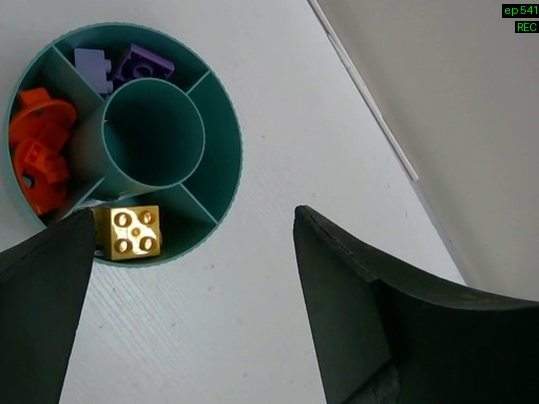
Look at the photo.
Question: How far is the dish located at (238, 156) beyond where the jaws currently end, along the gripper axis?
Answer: 109 mm

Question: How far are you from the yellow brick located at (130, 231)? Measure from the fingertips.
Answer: 117 mm

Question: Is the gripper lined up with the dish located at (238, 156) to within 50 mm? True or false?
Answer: false

